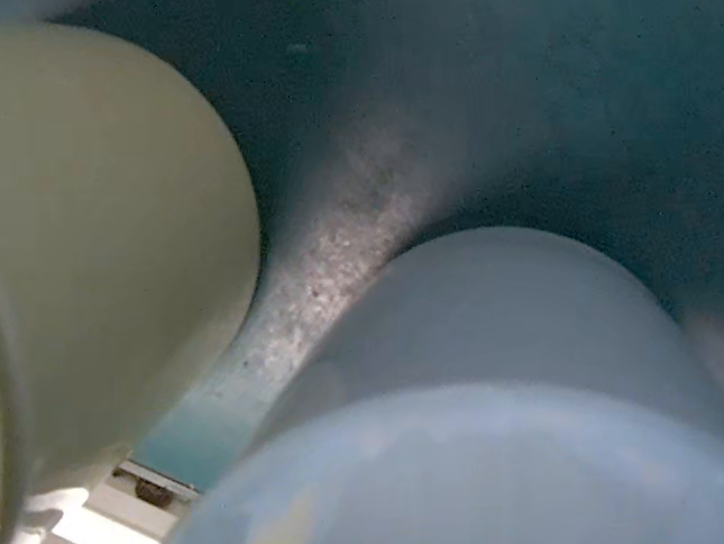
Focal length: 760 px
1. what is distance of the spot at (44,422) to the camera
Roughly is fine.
about 10 cm
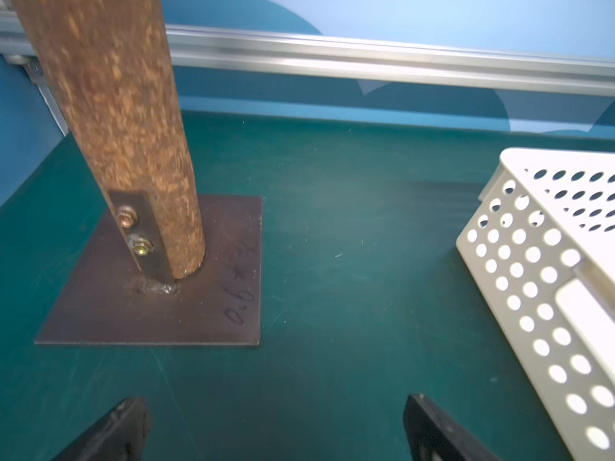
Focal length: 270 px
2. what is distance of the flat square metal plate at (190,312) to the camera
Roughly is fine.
about 17 cm
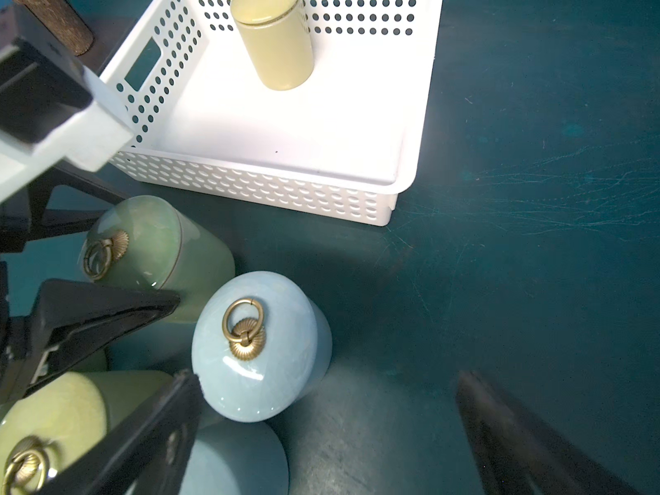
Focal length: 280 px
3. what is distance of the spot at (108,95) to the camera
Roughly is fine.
about 12 cm
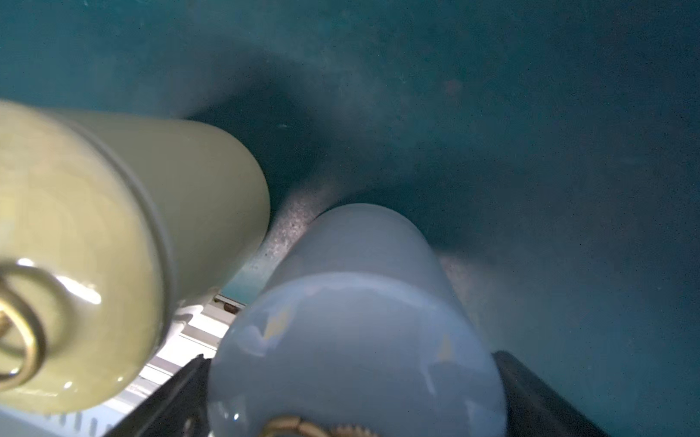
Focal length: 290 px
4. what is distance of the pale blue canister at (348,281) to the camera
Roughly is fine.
about 7 cm
